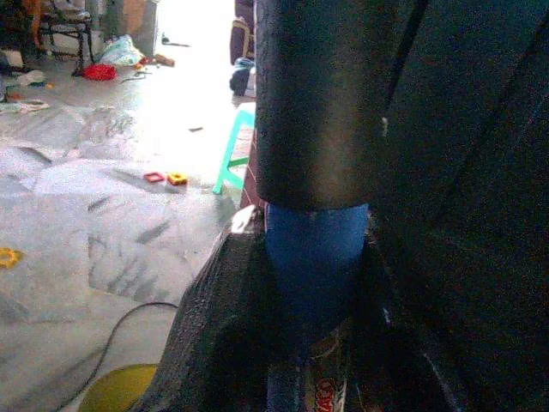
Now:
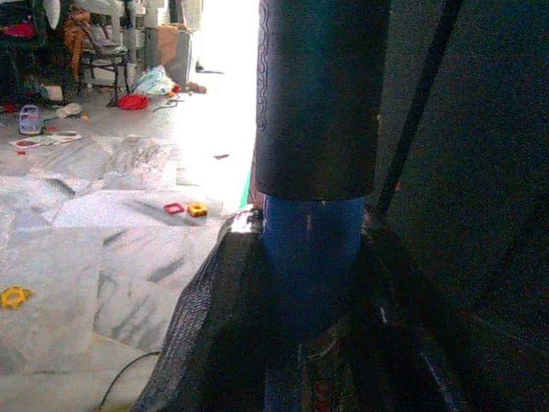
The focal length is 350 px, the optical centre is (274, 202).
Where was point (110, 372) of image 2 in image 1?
[111, 320]
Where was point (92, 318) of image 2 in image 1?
[86, 275]
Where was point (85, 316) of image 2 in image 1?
[80, 273]
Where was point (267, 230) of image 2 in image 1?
on the gripper
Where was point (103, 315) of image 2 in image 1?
[97, 272]
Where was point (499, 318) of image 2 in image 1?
[451, 232]
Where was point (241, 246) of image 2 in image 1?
on the gripper
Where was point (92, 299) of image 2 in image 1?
[84, 258]
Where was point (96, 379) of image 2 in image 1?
[99, 326]
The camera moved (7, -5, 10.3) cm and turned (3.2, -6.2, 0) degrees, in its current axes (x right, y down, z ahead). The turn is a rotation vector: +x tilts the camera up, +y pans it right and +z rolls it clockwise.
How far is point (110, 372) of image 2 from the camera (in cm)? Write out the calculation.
In image 1: (111, 320)
Lens distortion: small
Corrected for the turn = (111, 320) rotated by (-3.2, 6.2, 0) degrees = (152, 337)
Shift in x = 152 - 110 = 42 px
Pixels from centre = 152 - 274 = -122 px
Depth = (focal length · move right - pixels from centre · move ahead) / shift = (350 · 7 - (-122) · 10.3) / 42 = (2450 - (-1256.6)) / 42 = 3706.6 / 42 = 88.3 cm
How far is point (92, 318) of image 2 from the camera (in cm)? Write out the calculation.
In image 1: (86, 275)
Lens distortion: small
Corrected for the turn = (86, 275) rotated by (-3.2, 6.2, 0) degrees = (130, 291)
Shift in x = 130 - 92 = 38 px
Pixels from centre = 130 - 274 = -144 px
Depth = (focal length · move right - pixels from centre · move ahead) / shift = (350 · 7 - (-144) · 10.3) / 38 = (2450 - (-1483.2)) / 38 = 3933.2 / 38 = 103.5 cm
